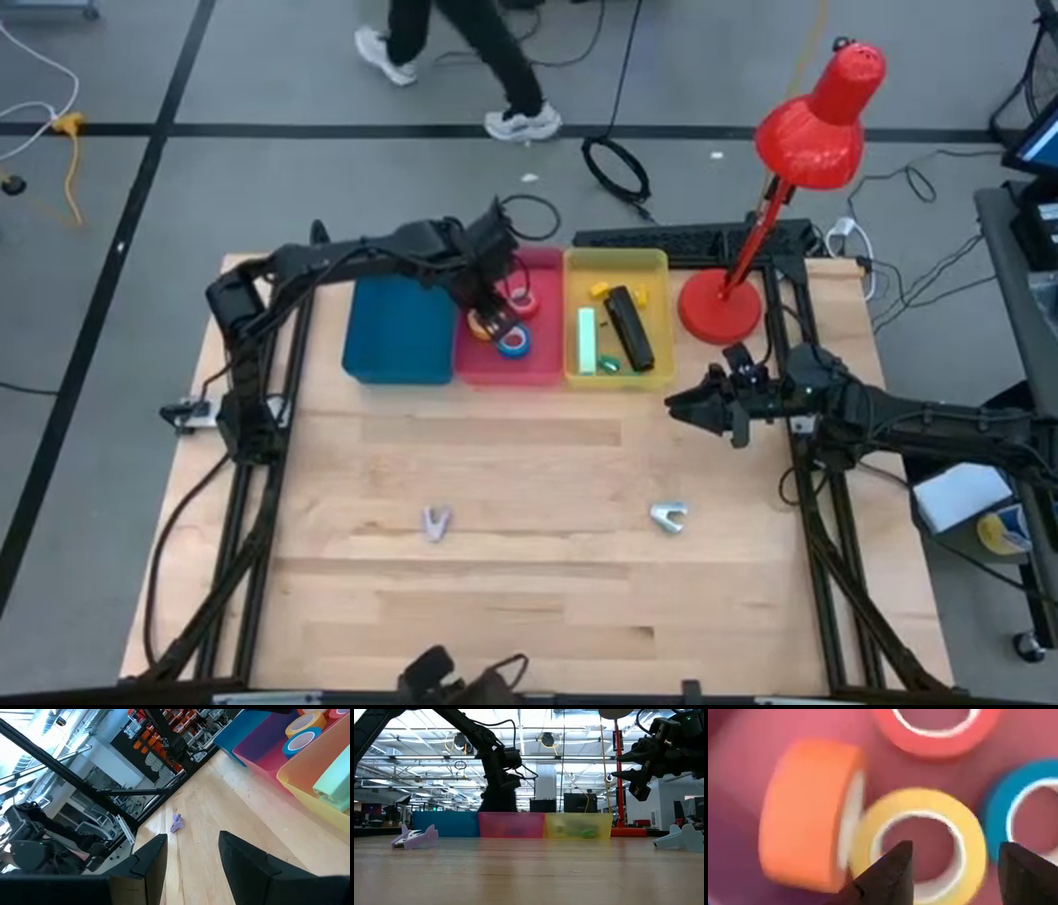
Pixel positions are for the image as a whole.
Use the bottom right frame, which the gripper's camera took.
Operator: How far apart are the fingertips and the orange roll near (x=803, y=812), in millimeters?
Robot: Close to 61 mm.
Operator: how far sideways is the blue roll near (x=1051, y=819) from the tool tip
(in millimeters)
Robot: Estimate: 57 mm right.
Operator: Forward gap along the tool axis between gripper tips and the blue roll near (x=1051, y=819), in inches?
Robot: Approx. 2.5 in.
